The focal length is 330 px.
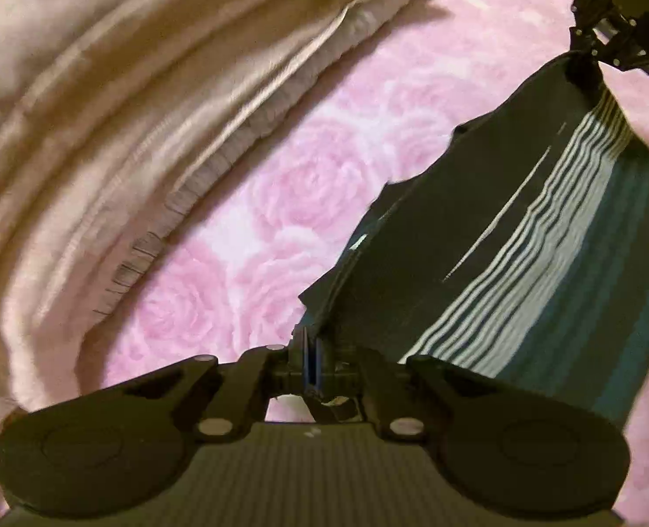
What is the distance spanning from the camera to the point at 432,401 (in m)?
0.07

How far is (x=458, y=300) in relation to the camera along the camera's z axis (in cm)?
25.2

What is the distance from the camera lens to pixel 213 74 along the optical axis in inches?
8.40

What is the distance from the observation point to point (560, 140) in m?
0.27

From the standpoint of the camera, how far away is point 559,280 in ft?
0.82

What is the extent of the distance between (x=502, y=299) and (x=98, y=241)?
0.32m

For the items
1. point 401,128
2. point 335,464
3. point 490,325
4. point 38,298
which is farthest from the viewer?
point 401,128

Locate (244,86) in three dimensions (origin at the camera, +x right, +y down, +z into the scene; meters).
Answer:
(-0.066, -0.145, 0.239)

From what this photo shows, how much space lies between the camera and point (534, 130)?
26.2cm

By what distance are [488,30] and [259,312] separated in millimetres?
558

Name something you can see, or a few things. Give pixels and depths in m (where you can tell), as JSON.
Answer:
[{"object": "beige quilted blanket", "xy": [101, 121]}, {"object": "pink rose-patterned bed cover", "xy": [304, 204], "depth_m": 0.315}, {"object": "dark garment", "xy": [518, 256], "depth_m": 0.257}]

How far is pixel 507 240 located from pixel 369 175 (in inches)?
5.80

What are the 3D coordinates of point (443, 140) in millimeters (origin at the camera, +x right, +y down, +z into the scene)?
(130, -133, 327)

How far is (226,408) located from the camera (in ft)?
0.23

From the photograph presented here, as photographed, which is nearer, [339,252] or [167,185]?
[167,185]

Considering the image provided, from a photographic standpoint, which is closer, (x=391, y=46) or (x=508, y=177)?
(x=508, y=177)

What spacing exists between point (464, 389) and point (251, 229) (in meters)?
0.26

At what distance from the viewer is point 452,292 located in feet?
0.83
